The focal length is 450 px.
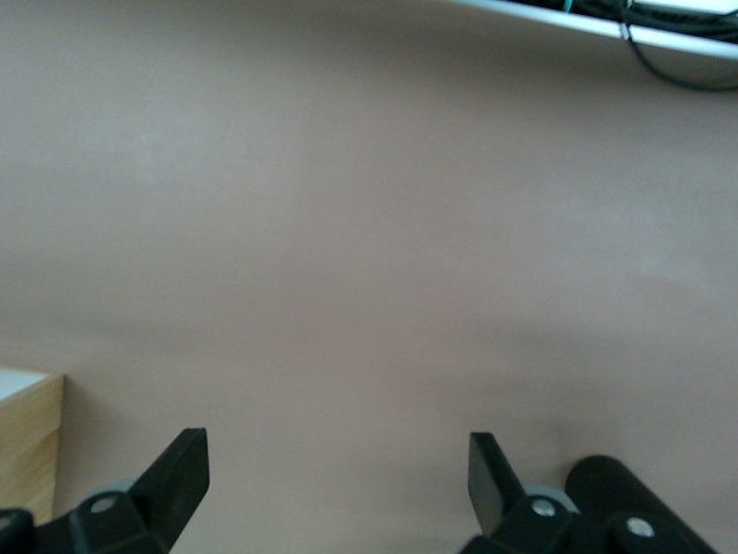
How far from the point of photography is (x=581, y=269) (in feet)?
1.92

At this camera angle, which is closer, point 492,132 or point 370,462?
point 492,132

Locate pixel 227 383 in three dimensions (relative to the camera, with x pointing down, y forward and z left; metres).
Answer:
(0.140, 0.594, 0.192)

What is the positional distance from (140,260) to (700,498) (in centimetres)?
84.1

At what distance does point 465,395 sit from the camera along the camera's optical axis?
1.983 ft

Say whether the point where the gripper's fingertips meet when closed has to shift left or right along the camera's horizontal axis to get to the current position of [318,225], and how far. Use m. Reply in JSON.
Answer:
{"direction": "left", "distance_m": 0.057}

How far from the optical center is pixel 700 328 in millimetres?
601

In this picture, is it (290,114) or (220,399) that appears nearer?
(290,114)

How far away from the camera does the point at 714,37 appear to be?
21.65 inches

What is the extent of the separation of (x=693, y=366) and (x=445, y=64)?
1.723 ft

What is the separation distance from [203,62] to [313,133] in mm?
156

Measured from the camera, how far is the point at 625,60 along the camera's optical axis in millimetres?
552

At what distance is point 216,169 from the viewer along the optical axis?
55.7 cm

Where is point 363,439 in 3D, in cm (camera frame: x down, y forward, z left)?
(21.9, 60.9, 1.1)

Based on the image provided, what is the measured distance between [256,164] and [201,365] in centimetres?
27.2

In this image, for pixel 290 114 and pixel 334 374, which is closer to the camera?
pixel 290 114

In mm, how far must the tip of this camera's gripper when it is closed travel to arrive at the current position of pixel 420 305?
430

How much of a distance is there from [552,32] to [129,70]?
0.52 meters

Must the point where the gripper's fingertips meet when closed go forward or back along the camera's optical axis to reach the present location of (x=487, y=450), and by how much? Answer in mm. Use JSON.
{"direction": "back", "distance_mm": 32}

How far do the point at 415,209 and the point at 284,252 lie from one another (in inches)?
6.96

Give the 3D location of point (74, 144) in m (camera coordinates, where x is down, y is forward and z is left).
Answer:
(-0.166, 0.549, 0.370)

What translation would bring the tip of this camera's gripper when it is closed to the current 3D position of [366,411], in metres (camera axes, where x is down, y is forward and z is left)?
(0.120, 0.440, -0.003)

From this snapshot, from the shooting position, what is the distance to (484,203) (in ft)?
1.87

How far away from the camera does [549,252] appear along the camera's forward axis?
582mm

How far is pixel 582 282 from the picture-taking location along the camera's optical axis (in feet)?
1.93
